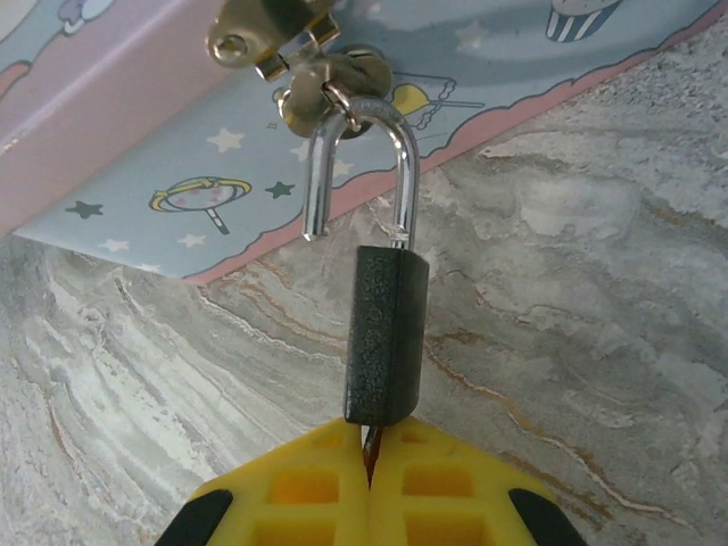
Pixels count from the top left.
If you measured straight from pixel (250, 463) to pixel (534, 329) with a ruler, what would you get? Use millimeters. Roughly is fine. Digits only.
66
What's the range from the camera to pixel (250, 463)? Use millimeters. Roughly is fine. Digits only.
73
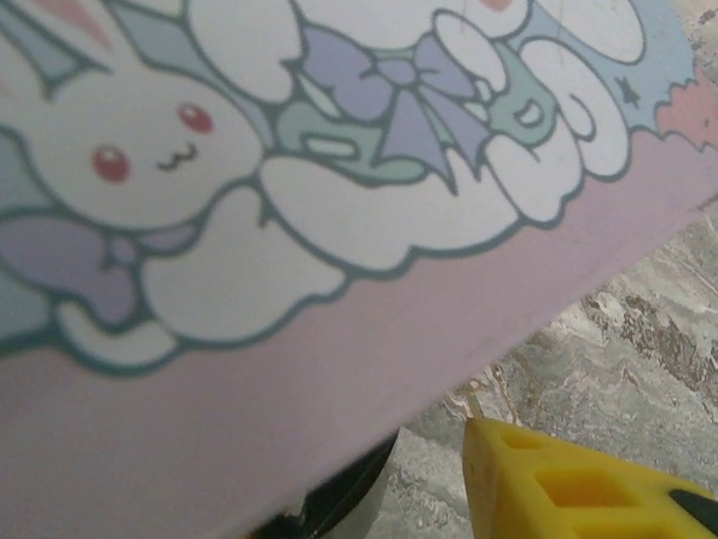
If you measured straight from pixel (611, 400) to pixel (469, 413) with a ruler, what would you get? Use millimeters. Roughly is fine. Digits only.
71
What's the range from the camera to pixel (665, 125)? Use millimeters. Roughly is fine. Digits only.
73
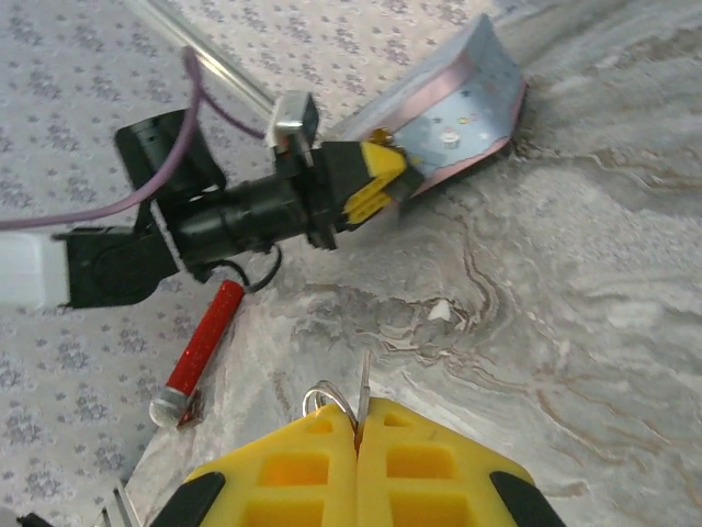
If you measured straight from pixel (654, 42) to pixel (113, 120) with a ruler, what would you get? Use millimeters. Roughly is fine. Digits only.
767
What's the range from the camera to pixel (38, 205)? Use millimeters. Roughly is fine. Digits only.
659
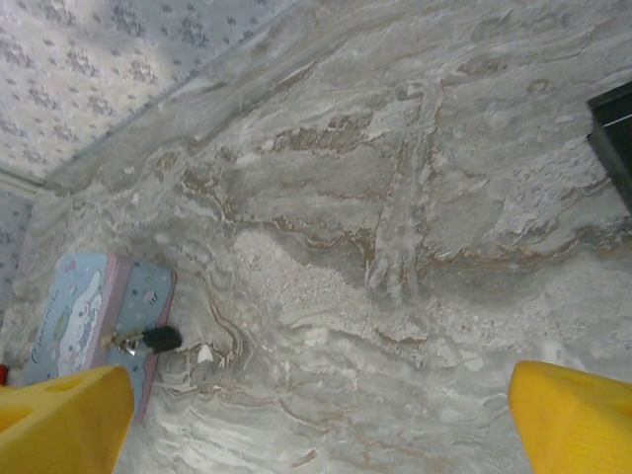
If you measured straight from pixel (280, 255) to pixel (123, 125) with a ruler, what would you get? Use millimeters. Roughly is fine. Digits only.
475
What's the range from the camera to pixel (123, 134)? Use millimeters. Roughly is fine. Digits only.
654
